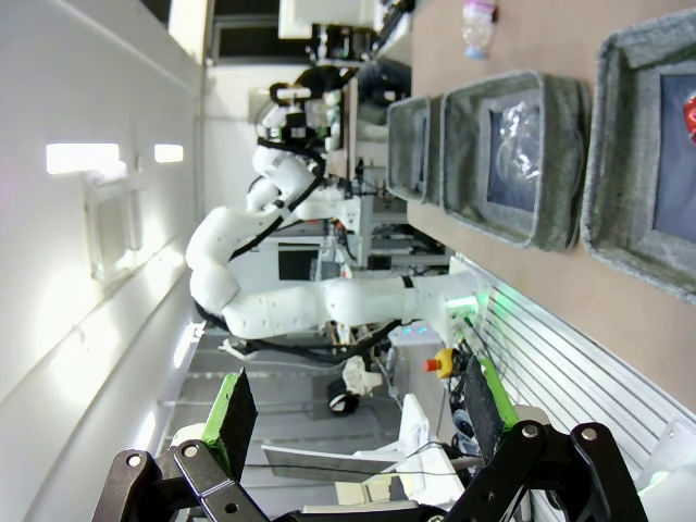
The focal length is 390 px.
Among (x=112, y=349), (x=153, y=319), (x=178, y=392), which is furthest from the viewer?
(x=178, y=392)

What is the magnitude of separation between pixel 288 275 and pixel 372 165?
1.335 meters

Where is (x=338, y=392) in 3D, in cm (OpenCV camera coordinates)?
(-8.3, 127.0, 403.4)

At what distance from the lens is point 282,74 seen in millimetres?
5572

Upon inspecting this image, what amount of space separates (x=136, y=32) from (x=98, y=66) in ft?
3.316

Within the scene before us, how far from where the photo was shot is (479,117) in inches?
25.35

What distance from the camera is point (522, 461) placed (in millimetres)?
82

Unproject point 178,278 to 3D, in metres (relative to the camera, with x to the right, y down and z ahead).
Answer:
(-2.017, 0.102, 4.502)

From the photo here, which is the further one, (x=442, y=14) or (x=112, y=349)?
(x=112, y=349)

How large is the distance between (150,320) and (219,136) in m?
3.268

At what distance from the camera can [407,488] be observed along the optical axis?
110.1 centimetres

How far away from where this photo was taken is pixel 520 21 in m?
0.501

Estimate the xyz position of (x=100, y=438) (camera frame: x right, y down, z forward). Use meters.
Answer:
(-1.658, 1.134, 2.148)

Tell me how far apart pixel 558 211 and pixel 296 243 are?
2939 millimetres

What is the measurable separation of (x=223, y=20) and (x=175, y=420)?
5762 mm

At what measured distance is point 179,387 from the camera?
398.9 centimetres

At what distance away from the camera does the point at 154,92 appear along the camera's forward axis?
371.9 cm

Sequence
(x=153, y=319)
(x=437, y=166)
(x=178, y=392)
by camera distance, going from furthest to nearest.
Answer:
1. (x=178, y=392)
2. (x=153, y=319)
3. (x=437, y=166)

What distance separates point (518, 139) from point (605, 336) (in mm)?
325

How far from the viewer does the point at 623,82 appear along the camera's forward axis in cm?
30.0

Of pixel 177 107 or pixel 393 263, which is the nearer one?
pixel 393 263

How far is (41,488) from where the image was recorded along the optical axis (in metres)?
1.369
